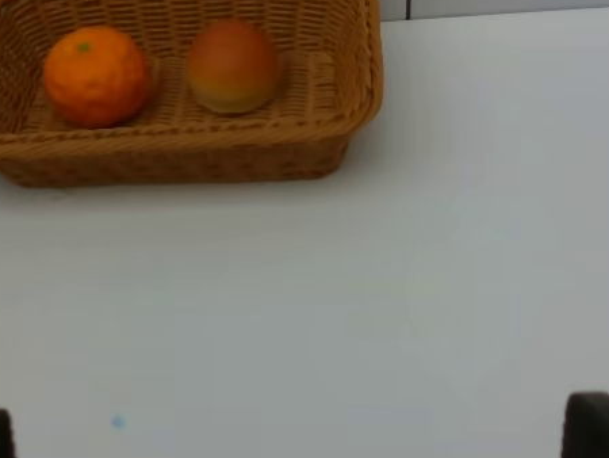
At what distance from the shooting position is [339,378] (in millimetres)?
445

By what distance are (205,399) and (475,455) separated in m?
0.143

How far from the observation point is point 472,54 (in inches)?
25.17

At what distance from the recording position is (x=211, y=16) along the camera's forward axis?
0.625 m

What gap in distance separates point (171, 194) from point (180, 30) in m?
0.153

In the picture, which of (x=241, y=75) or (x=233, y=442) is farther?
(x=241, y=75)

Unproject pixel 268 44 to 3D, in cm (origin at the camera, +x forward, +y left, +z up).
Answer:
(58.3, 2.6, 13.2)

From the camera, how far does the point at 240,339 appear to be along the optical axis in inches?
18.36

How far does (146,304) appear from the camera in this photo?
487 mm

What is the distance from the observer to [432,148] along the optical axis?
569 millimetres

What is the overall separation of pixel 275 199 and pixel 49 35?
0.794ft

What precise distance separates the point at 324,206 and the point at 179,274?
0.106 meters

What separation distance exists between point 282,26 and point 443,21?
137 millimetres

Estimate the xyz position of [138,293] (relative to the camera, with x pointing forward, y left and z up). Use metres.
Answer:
(0.494, 0.101, -0.039)

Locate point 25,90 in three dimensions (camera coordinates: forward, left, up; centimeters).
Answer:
(61.8, 21.4, 10.6)

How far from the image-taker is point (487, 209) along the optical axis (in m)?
0.526

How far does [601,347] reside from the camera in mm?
451

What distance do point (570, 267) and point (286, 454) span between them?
202mm

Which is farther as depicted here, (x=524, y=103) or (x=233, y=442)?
(x=524, y=103)

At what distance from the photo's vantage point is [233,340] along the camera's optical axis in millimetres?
466

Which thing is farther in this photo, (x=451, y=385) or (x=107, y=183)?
(x=107, y=183)
